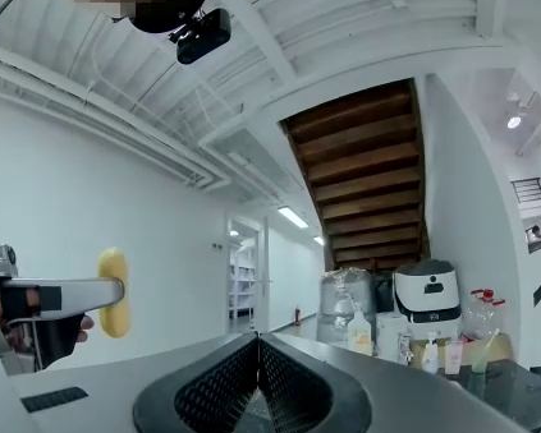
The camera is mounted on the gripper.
Point column 106, row 128 or the soap near column 113, row 263: which one is farther away from the camera? -> point column 106, row 128
How far into the scene is point column 92, row 300, counting from the camera? -> 0.11 meters
Q: distance between point column 412, row 325 and the soap near column 113, row 263? -> 1.83 meters
What distance is point column 298, row 146 from the camera at? -> 2.00 meters
Which is the more faraway one, point column 209, row 322 or point column 418, row 175? -> point column 209, row 322
Which would the camera see as farther away: point column 412, row 325 or point column 358, row 211? -> point column 358, row 211
